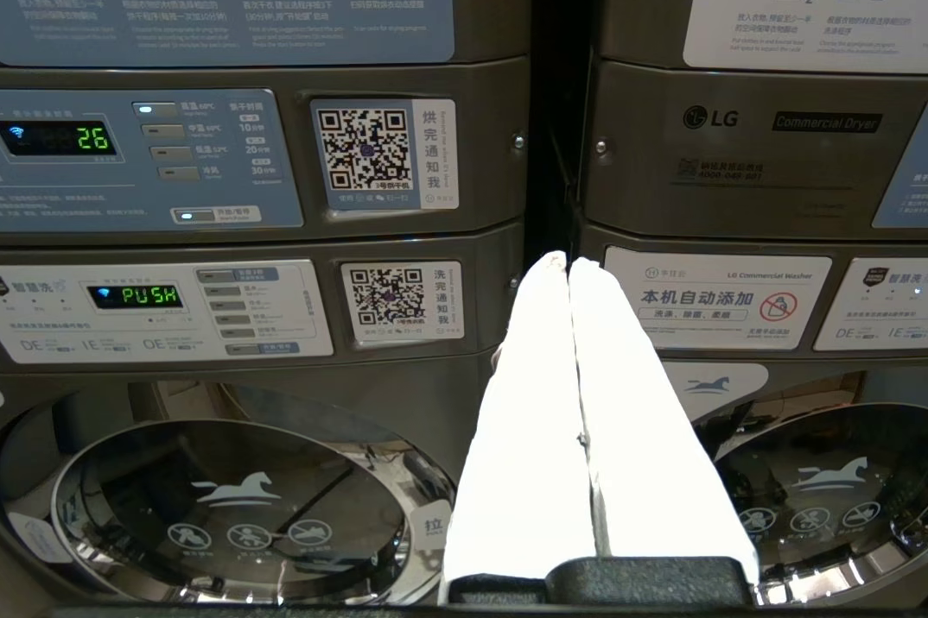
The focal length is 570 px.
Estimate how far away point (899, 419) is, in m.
0.642
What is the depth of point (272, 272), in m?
0.454
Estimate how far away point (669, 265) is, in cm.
47.8
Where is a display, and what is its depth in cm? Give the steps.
Pixel: (33, 137)
Edges: (2, 138), (110, 138)
Span in pixels = 110 - 2 = 108 px
Physical span ≈ 7.0 cm
Depth = focal length × physical span / span in pixels = 570 × 7.0 / 108 = 36.9 cm
